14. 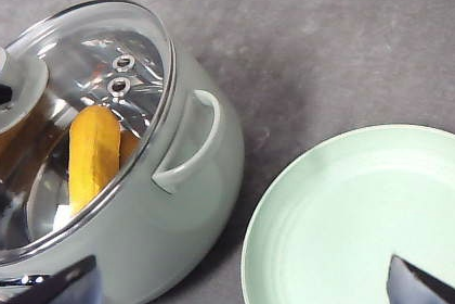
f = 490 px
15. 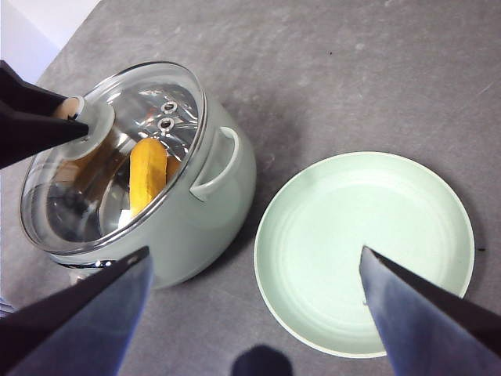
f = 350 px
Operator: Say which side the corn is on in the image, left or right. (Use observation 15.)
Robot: left
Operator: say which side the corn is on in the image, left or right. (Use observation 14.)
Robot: left
